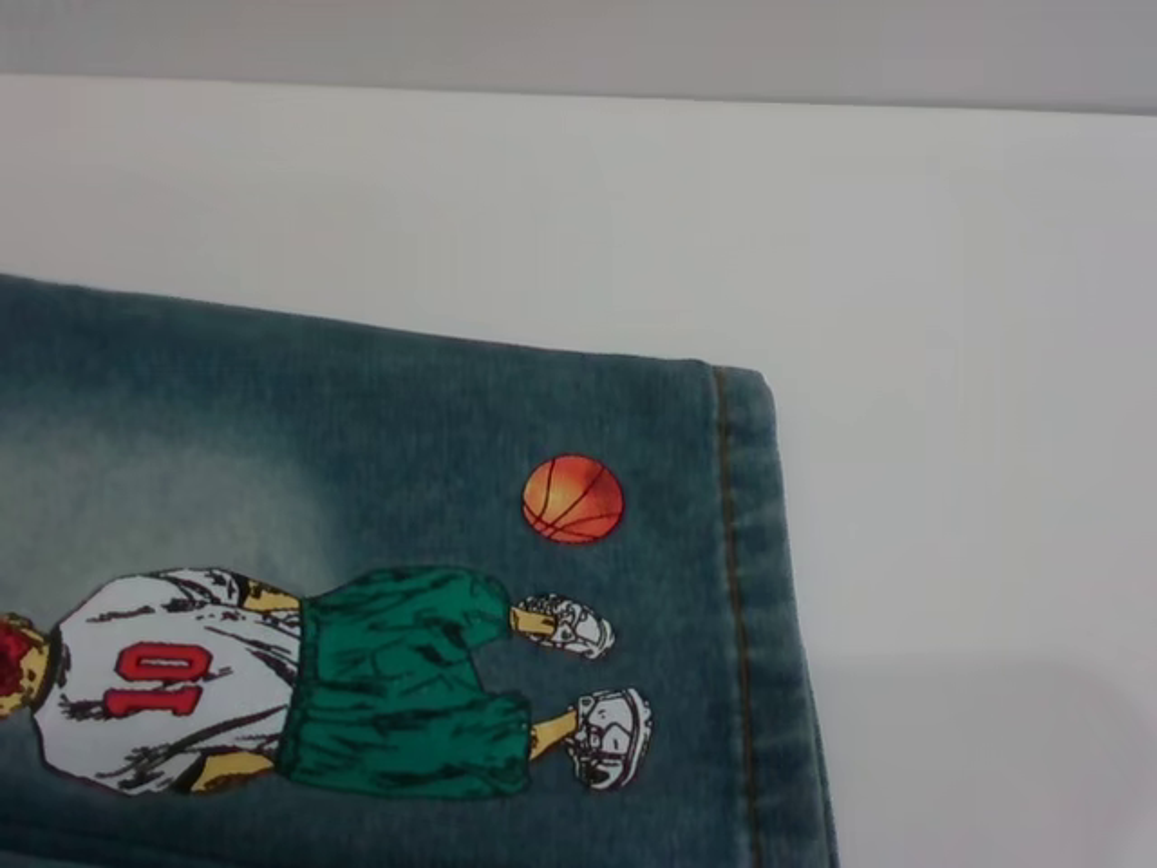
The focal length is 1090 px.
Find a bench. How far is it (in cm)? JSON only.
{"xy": [942, 272], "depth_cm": 35.7}
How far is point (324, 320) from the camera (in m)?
0.32
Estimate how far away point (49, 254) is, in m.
0.34
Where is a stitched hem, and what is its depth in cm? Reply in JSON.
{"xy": [751, 595], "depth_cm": 27.6}
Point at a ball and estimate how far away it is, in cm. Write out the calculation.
Location: (572, 500)
Edge pixels: (521, 500), (624, 500)
Size in pixels = 624 - 521 = 103 px
True size: about 2.7 cm
Distance = focal length * true size / size in pixels = 1090 * 2.7 / 103 = 28.6 cm
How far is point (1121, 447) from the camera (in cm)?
31.7
